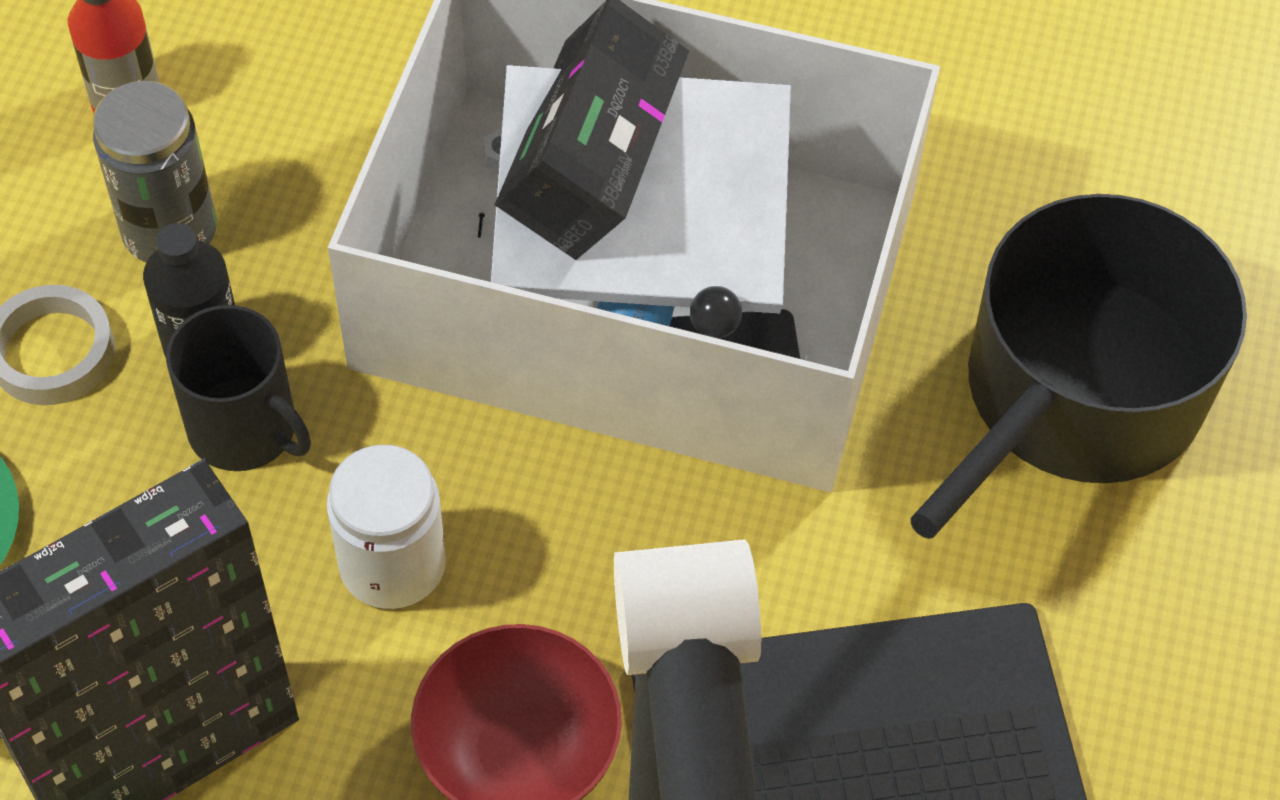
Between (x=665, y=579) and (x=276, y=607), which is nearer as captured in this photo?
(x=665, y=579)

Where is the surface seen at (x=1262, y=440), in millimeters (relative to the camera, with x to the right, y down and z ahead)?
(495, 32, 1866)

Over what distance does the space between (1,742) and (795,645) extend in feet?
1.926

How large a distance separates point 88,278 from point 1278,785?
1.016 metres

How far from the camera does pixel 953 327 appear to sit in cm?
191.6

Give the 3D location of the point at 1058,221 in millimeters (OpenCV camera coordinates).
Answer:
(332, -142, 1863)

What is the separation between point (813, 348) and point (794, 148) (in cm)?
18.4

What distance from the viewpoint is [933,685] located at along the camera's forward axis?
5.700 feet

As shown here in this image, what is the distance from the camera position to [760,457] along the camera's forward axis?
1.819 meters

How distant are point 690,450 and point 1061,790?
387 mm

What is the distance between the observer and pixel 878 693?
1.733 m

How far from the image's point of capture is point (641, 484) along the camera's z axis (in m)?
1.834

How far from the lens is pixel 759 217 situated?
181.2 centimetres

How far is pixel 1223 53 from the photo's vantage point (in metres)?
2.071

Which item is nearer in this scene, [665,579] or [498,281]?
[665,579]

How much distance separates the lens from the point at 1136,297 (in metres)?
1.930
